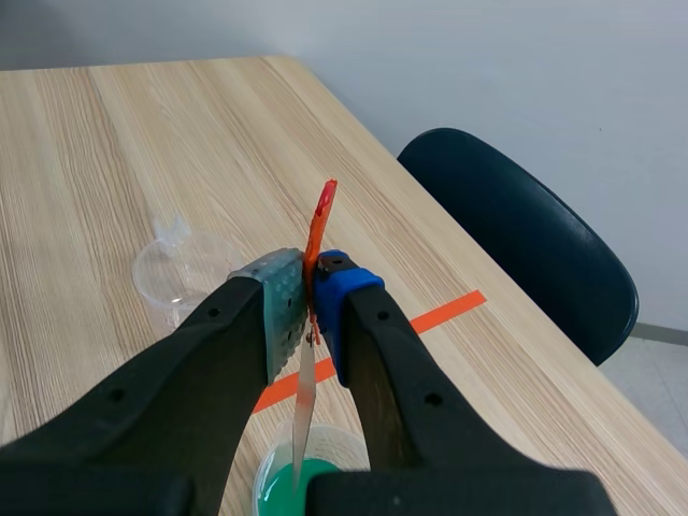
Between the spot at x=27, y=215 and the spot at x=602, y=235, the one that lies farther from the camera is the spot at x=602, y=235.
distance from the spot at x=461, y=27 to the spot at x=310, y=161 is roughly 0.444 m
From where the picture was taken, the spot at x=380, y=24 is about 0.822 m away.
The camera's distance to the spot at x=461, y=27 comes out to 0.820 m.
As for the spot at x=133, y=199 and the spot at x=49, y=325, the farther away is the spot at x=133, y=199.
The photo places the spot at x=310, y=161 at a depth of 0.658 m.
The vector from the spot at x=27, y=215 to the spot at x=602, y=235 has a length of 1.308 m.
